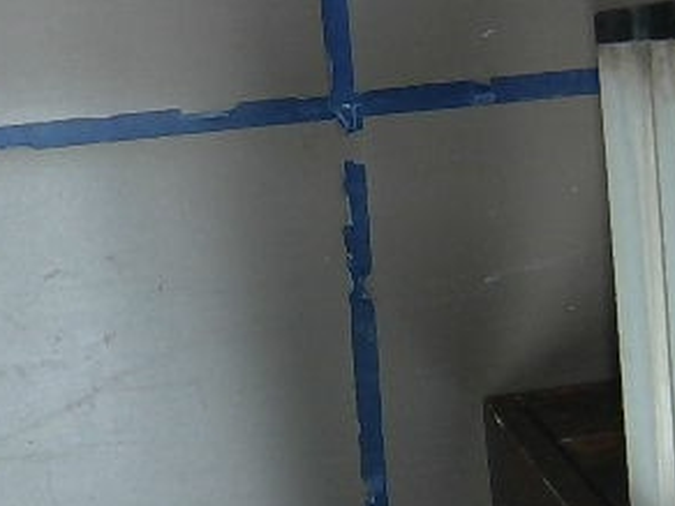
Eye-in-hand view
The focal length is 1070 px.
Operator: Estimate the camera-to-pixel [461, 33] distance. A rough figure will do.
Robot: ~41 cm.
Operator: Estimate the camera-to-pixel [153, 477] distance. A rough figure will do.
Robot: ~44 cm.
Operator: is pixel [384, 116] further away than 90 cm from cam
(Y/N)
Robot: N.
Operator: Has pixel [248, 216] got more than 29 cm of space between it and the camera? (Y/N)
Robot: Y.
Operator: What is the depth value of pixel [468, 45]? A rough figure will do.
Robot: ~42 cm.
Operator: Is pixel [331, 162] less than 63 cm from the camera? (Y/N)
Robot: Y.
